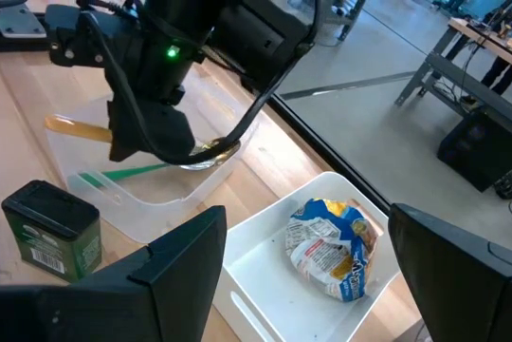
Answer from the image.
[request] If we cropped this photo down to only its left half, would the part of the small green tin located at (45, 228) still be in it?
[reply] yes
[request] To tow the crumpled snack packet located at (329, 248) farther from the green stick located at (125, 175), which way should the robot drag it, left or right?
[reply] right
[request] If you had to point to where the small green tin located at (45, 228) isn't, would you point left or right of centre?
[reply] right
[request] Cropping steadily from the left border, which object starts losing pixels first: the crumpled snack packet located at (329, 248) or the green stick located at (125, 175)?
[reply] the green stick
